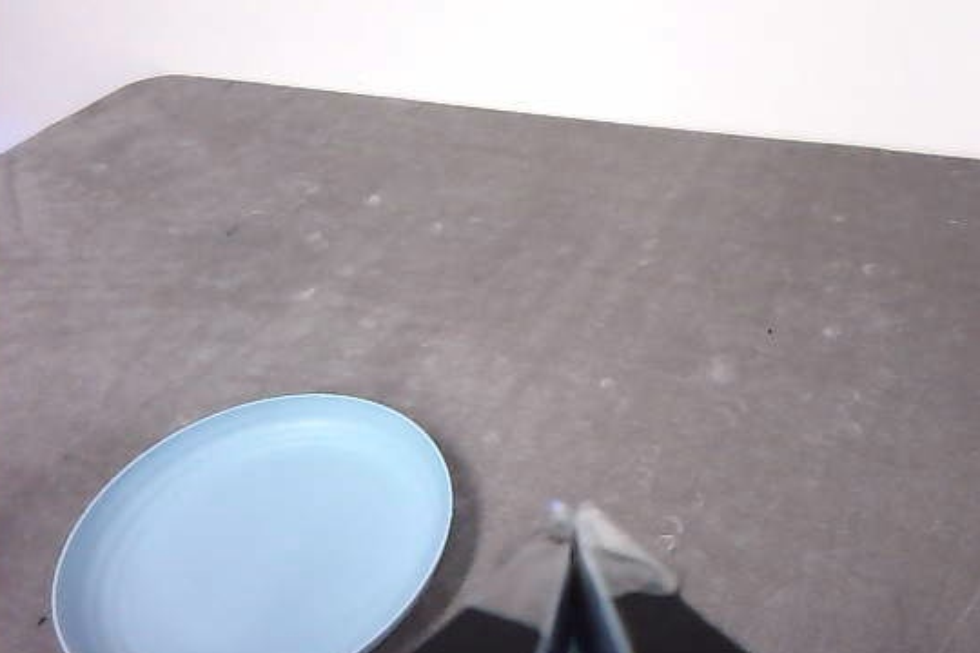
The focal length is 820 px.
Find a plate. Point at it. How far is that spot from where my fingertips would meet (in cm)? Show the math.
Where the fingertips would meet: pixel (574, 530), depth ≈ 13.4 cm
Plate: pixel (256, 552), depth ≈ 43.8 cm
Ahead = object depth − fingertip depth = 43.8 − 13.4 = 30.4 cm
Right of the fingertips ≈ -16.9 cm
Down from the fingertips ≈ 7.0 cm
Distance = √(ahead² + right² + down²) = √(30.4² + (-16.9)² + 7.0²) = 35.5 cm
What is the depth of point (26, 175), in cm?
80.1
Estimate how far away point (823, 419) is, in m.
0.496
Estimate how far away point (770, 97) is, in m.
0.753
